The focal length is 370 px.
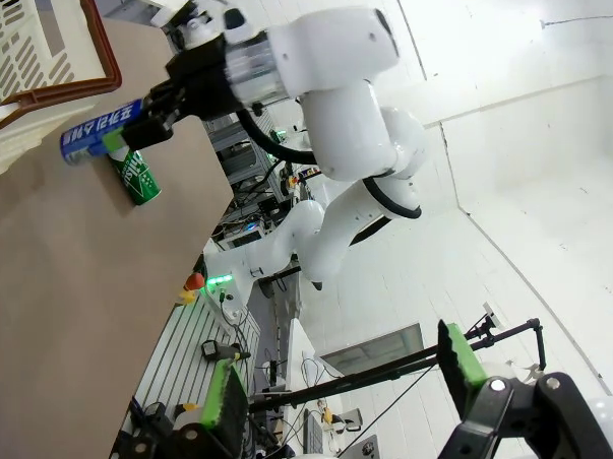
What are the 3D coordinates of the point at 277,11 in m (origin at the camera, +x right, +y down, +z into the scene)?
(-0.352, -2.544, 3.771)

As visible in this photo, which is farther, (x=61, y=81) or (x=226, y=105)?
(x=226, y=105)

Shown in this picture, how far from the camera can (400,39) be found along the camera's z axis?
12.629 ft

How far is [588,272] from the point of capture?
2.89m

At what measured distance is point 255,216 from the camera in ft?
9.76

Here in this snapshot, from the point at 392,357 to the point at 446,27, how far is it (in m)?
4.05

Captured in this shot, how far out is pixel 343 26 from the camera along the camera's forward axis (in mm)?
335

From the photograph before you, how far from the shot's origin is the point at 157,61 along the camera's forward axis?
860 mm

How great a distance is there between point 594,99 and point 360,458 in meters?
5.57

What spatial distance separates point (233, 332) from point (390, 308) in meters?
2.97

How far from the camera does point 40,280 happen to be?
1.151ft

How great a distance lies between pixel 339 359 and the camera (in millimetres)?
1230

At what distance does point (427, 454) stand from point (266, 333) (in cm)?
188.6

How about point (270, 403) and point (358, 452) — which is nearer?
point (270, 403)

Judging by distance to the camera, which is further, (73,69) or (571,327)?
(571,327)

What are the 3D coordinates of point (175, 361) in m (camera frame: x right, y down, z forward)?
(-0.307, 0.304, 0.783)

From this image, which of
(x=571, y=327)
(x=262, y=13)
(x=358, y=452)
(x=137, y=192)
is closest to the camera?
(x=137, y=192)

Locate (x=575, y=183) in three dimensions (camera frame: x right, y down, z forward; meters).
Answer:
(3.686, -0.669, 4.074)

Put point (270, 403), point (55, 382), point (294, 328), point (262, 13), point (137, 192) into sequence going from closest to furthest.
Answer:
point (55, 382), point (137, 192), point (270, 403), point (294, 328), point (262, 13)

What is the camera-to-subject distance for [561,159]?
4407mm

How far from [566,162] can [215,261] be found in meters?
5.42

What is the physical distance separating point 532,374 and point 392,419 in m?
2.09

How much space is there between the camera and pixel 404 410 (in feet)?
9.12
